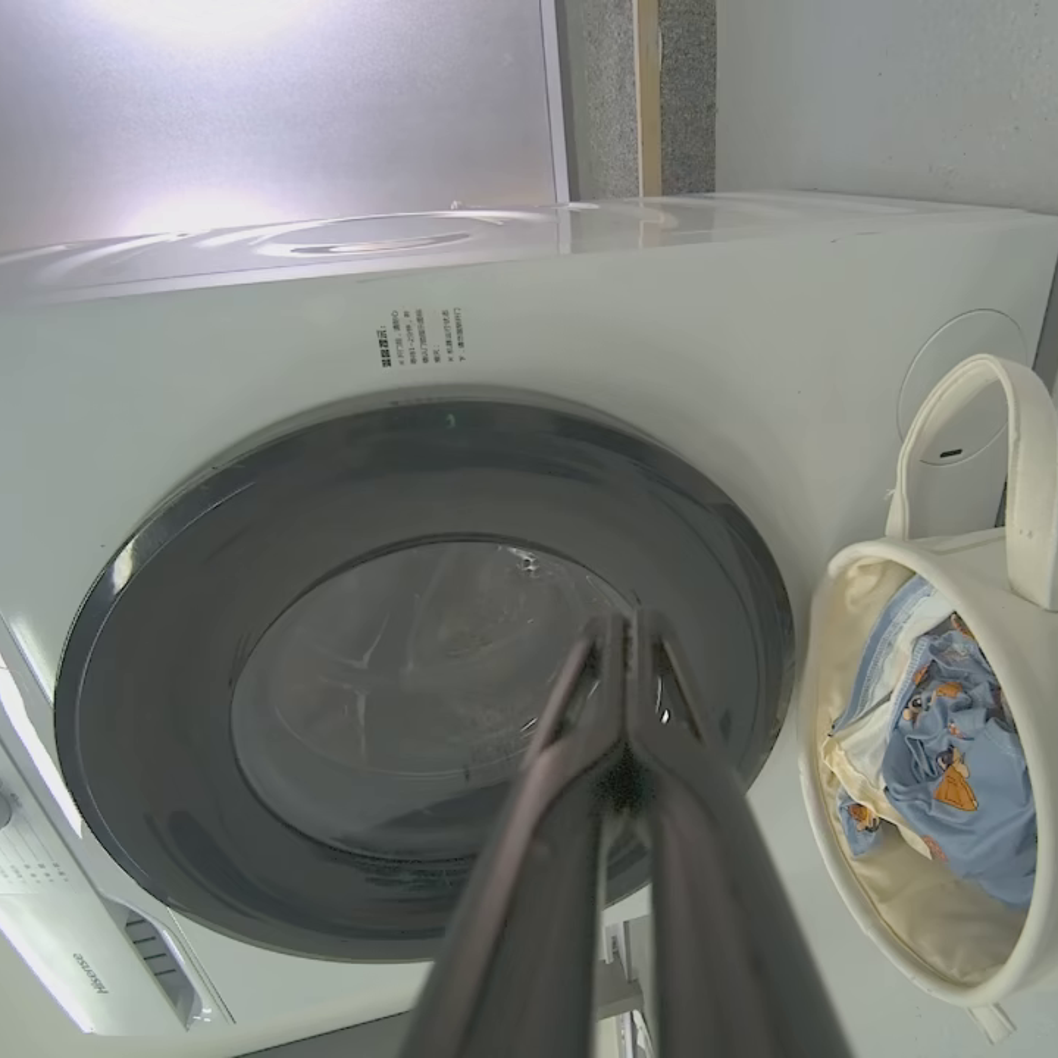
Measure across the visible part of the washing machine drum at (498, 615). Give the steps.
Physical size ≈ 45.2 cm
Edge pixels: (98, 836), (722, 493)
Apparent size = √((722 - 98)² + (836 - 493)²) = 712 px
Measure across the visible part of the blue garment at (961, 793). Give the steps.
Physical size ≈ 16.4 cm
Edge pixels: (913, 648), (996, 898)
Apparent size = √((996 - 913)² + (898 - 648)²) = 263 px
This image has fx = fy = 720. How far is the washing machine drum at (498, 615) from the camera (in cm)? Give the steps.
Distance = focal length · physical size / apparent size = 720 · 45.2 / 712 = 45.7 cm
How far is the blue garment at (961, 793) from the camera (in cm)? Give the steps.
Distance = focal length · physical size / apparent size = 720 · 16.4 / 263 = 44.9 cm
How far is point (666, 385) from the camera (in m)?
0.45
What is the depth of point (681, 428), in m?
0.46
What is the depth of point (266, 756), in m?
0.51
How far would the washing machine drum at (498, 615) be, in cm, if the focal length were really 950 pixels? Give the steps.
Distance = focal length · physical size / apparent size = 950 · 45.2 / 712 = 60.3 cm
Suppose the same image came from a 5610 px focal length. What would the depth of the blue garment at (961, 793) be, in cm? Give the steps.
Distance = focal length · physical size / apparent size = 5610 · 16.4 / 263 = 349.8 cm
